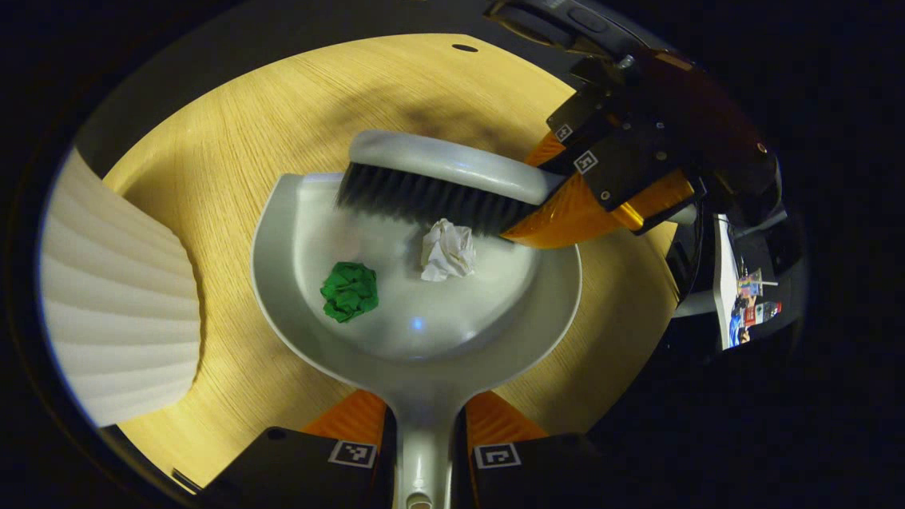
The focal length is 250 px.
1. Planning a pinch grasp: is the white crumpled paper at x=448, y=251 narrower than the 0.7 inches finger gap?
no
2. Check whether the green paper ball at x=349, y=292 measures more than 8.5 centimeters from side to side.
no
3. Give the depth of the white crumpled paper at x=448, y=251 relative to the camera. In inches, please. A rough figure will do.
That's 6 inches.
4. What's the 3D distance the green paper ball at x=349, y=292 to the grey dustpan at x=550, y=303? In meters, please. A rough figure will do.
0.13 meters or so.
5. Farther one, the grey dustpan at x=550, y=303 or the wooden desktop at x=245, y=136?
The wooden desktop, I'd say.
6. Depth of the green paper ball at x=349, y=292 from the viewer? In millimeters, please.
About 149 millimeters.
